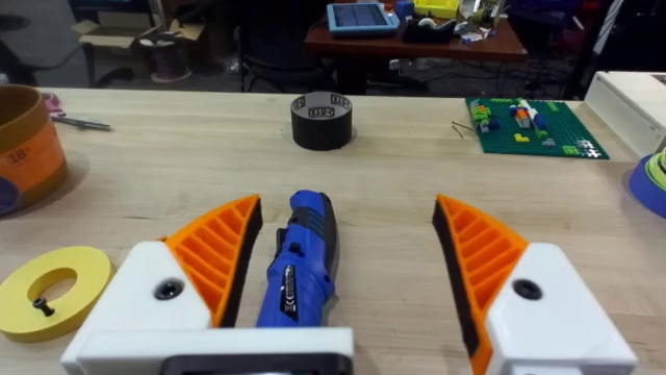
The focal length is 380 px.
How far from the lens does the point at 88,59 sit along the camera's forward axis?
274.2 cm

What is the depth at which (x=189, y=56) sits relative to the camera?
3.003 m

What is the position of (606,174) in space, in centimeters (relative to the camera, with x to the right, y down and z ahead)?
(33.4, -0.9, 47.3)

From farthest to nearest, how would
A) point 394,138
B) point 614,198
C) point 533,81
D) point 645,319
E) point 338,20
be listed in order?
point 533,81 → point 338,20 → point 394,138 → point 614,198 → point 645,319

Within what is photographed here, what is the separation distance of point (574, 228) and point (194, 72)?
3.079m

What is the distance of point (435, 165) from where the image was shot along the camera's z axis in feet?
1.602

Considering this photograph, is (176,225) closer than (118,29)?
Yes

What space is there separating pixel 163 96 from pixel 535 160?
1.906 ft

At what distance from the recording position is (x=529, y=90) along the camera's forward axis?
2.680m

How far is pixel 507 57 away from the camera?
43.76 inches

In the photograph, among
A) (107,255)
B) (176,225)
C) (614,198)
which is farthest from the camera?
(614,198)

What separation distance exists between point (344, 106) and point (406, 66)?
2.545 metres

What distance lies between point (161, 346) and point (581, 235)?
1.369 feet

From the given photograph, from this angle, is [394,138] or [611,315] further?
[394,138]

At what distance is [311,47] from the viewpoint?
120.3cm

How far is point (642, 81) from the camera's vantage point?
0.567m

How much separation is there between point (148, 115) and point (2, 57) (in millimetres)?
3089

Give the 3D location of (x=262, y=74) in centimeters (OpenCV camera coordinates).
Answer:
(-37.5, -53.7, 190.8)

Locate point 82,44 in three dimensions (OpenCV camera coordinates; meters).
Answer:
(-1.842, -0.993, 2.746)

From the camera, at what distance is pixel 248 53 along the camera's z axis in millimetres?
1886

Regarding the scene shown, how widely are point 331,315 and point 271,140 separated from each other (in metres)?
0.288

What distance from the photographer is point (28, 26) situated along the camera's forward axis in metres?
3.006

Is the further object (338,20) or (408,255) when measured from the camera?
(338,20)
